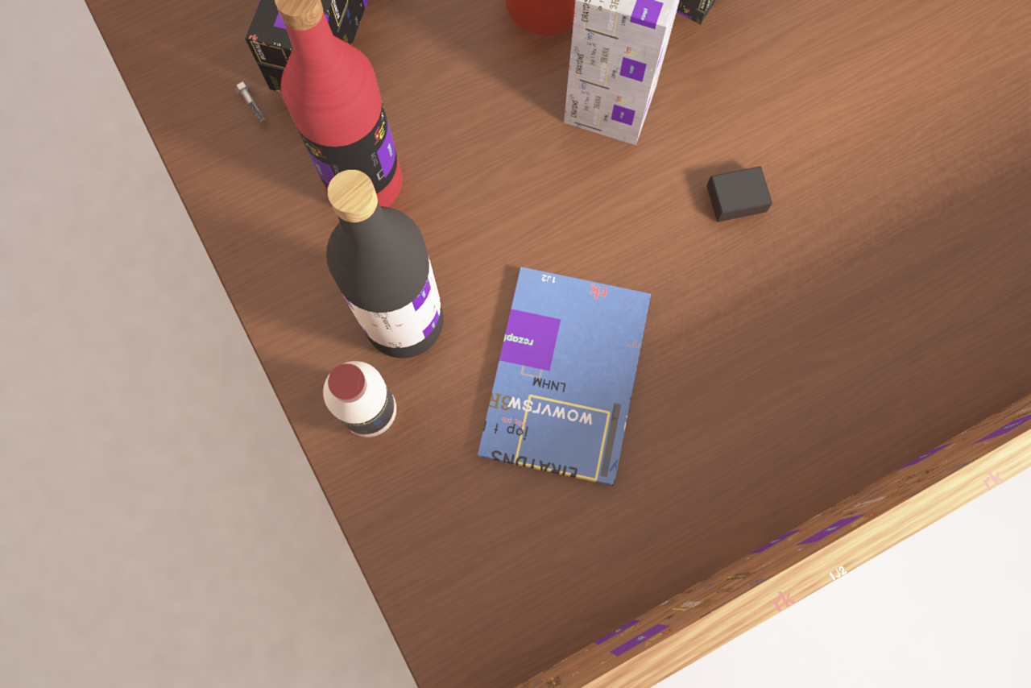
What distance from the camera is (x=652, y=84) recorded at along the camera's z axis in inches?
33.70

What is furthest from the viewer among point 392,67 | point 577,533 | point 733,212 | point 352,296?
point 392,67

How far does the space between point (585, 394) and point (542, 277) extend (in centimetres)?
12.0

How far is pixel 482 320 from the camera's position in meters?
0.92

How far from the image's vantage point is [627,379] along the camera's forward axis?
0.89 meters

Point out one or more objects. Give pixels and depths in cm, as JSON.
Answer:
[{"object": "bottle", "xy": [359, 399], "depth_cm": 79.5}, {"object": "bolt", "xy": [245, 92], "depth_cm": 97.1}]

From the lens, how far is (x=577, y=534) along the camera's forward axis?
86.9 cm

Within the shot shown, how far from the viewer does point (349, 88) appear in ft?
2.46

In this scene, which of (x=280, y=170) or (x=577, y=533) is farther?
(x=280, y=170)

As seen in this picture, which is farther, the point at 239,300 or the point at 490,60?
the point at 490,60

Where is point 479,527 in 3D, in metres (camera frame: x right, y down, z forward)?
(-0.032, 0.165, 0.871)

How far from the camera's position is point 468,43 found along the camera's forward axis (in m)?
0.99

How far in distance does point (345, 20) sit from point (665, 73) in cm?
32.5

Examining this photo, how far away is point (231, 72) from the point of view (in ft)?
3.24

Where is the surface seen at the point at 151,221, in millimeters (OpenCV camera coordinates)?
(-611, -205, 1620)

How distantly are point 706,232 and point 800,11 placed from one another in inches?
10.53

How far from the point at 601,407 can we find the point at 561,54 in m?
0.37

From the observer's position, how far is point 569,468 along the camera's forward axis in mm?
872
